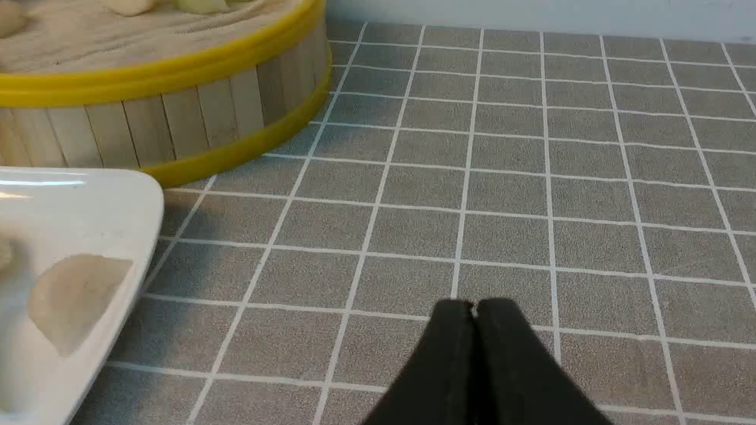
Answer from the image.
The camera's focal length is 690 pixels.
Q: If arms enter from the left and right edges of the photo and the nearer arm always does the grasp, should the left arm take the pale white dumpling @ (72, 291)?
[A] yes [B] no
A: [A]
Q: Is a small leftward camera yaw a good way to centre the pale white dumpling?
[A] yes [B] no
A: [A]
